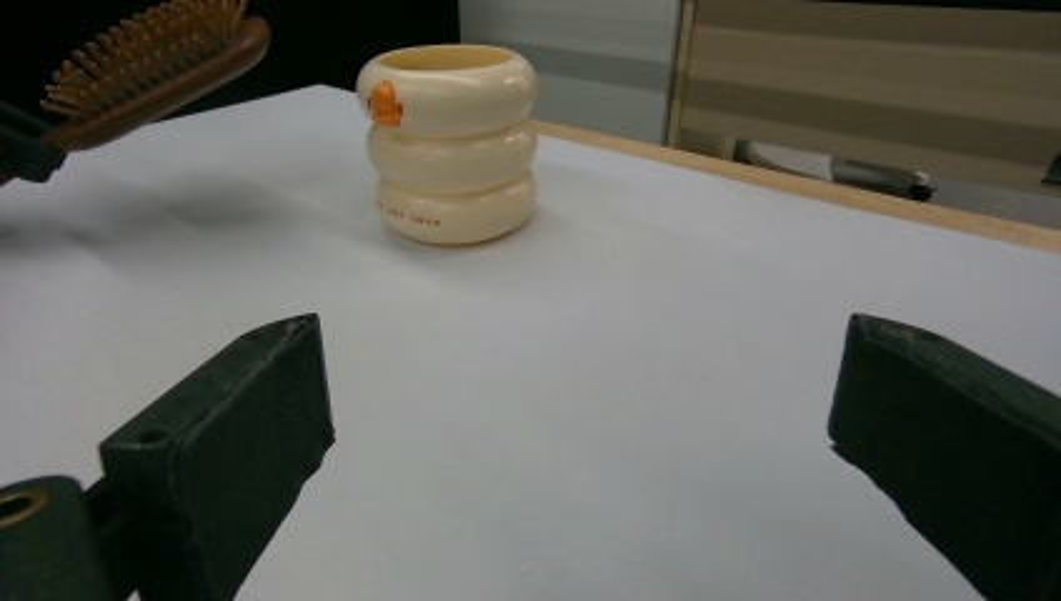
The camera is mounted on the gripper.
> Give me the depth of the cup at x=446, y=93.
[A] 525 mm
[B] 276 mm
B
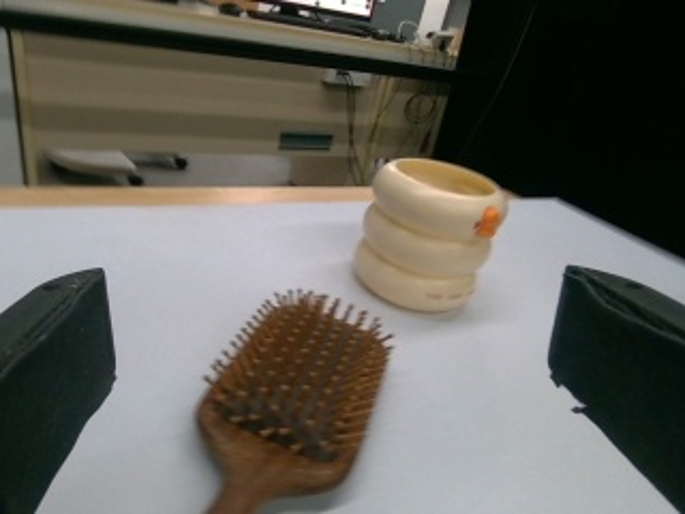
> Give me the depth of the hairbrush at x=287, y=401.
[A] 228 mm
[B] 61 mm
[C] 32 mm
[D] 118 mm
A
